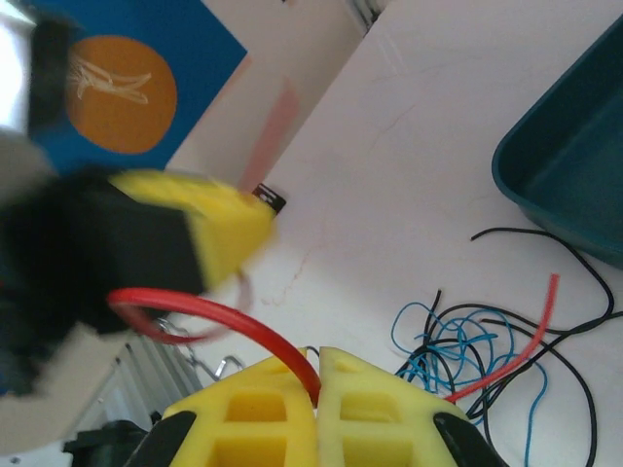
Would the spot at (439, 206) be farther from the viewpoint than the spot at (116, 36)? Reply YES or NO.

NO

Going by depth from the camera, is the spot at (141, 364) the nearer one relative to the spot at (328, 56)? Reply YES or NO.

YES

closer to camera: the spot at (324, 447) or the spot at (132, 56)?

spot at (324, 447)

what is distance of the spot at (555, 290) to the camera
I need it in m. Leave out the unit.

0.314

